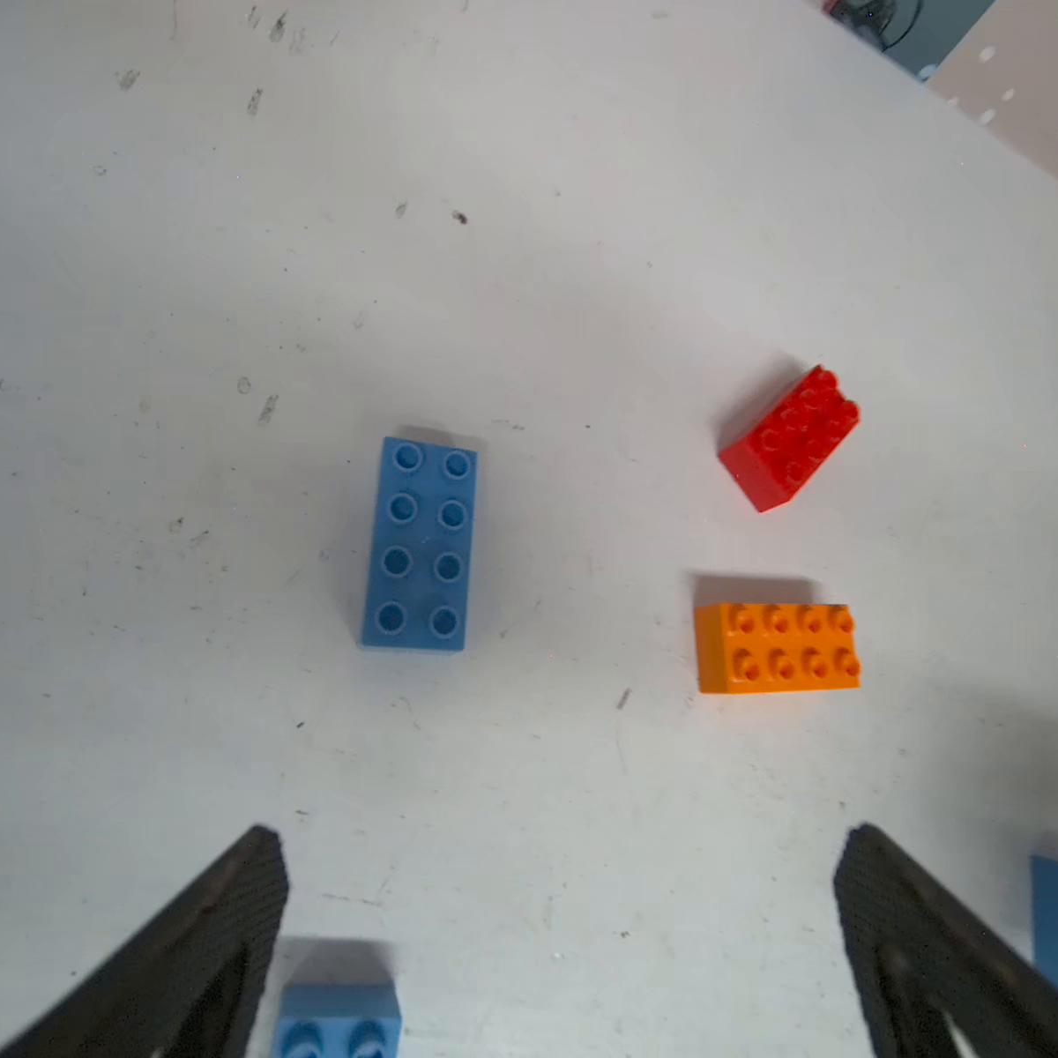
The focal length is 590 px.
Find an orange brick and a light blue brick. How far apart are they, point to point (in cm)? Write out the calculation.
Orange brick: at (764, 648), depth: about 22.5 cm
Light blue brick: at (335, 1019), depth: about 15.3 cm
Offset in the image plane: about 15.5 cm
Depth offset = 22.5 - 15.3 = 7.2 cm
Total distance = sqrt(offset in the image plane^2 + depth offset^2) = sqrt(15.5^2 + 7.2^2) = 17.1 cm
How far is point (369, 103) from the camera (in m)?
0.243
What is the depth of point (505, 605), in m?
0.214
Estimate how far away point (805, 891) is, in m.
0.229
